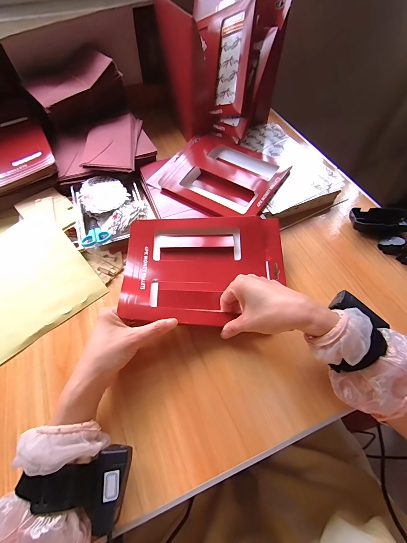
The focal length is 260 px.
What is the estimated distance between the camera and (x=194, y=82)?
0.532m

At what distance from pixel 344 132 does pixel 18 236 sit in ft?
5.838

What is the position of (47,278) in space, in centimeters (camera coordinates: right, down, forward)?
(-26.2, 1.1, 43.5)

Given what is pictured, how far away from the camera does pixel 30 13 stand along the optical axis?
0.555m

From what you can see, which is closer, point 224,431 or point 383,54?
point 224,431

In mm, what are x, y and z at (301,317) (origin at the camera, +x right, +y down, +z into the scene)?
(109, 51, 289)

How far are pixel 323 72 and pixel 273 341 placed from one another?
171.2 cm

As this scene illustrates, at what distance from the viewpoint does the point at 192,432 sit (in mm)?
323

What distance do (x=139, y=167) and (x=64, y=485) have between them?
1.734 ft

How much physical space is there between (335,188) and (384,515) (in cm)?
53.4

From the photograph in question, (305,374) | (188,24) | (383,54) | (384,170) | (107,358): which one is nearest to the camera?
(107,358)

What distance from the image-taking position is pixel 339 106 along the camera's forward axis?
1489 millimetres

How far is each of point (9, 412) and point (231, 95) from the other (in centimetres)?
64.5

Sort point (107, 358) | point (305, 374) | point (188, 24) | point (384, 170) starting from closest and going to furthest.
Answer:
point (107, 358) < point (305, 374) < point (188, 24) < point (384, 170)

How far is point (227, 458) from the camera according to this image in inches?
12.13

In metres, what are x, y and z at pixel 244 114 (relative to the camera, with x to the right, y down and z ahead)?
(0.084, -0.320, 0.531)

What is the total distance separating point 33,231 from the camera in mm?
475

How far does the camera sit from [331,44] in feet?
4.347

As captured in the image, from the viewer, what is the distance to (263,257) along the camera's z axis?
438 millimetres

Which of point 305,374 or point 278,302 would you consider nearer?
point 278,302

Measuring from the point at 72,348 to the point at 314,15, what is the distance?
5.923 feet

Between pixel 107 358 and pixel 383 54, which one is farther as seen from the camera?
pixel 383 54

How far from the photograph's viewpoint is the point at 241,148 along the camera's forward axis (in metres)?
0.579
